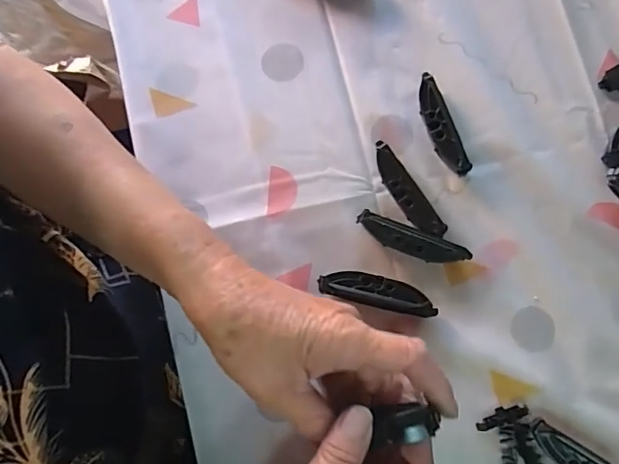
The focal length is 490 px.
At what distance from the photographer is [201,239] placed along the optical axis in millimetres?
282

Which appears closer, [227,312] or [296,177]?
[227,312]

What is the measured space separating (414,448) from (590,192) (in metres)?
0.221

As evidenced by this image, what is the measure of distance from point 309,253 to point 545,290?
0.170m

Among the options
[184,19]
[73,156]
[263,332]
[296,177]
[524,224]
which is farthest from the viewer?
[184,19]

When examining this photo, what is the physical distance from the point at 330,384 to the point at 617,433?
0.197 meters

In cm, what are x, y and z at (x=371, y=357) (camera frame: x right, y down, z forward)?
(3.3, 6.5, 25.1)

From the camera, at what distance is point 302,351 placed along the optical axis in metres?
0.253

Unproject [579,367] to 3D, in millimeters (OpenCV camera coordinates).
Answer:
(184, 92, 307)

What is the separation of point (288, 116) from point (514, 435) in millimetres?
276

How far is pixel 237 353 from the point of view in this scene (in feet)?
0.848

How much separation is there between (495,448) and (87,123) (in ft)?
1.072

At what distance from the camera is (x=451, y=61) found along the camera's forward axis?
0.366 m

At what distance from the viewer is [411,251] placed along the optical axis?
1.127ft

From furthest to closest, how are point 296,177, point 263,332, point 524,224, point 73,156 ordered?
point 296,177
point 524,224
point 73,156
point 263,332

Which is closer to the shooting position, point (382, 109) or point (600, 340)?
point (600, 340)

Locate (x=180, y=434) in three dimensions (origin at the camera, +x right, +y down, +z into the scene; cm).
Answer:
(-10.0, 16.2, 40.7)

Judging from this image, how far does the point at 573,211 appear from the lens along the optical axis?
330 millimetres

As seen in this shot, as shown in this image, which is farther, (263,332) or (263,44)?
(263,44)

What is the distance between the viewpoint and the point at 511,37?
36.2 centimetres

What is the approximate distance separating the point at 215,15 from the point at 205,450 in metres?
0.322

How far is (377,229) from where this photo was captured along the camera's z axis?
33.8 cm

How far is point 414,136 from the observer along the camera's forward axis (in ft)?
1.187
